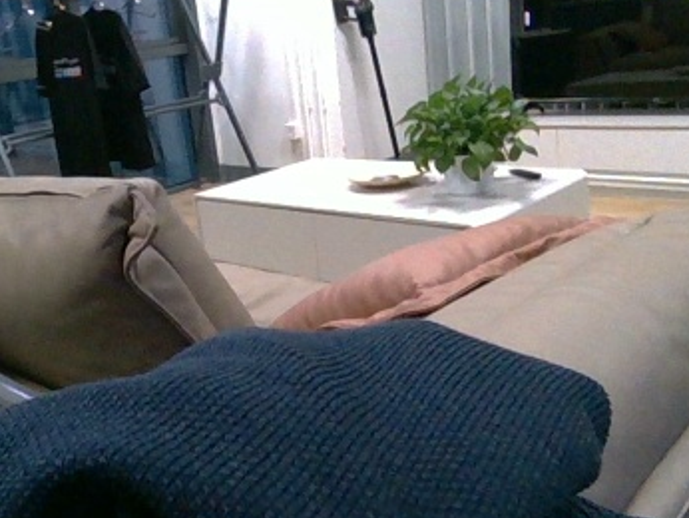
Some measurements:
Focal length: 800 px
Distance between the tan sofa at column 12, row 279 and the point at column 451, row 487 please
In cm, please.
around 66.6 cm
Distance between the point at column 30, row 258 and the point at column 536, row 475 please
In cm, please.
around 64.7 cm
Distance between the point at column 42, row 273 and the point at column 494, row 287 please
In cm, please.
around 49.8 cm
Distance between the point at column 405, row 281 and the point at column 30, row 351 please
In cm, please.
around 51.4 cm
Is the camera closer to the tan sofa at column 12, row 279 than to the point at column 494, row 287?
yes
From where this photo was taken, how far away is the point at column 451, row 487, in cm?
around 6.9 cm
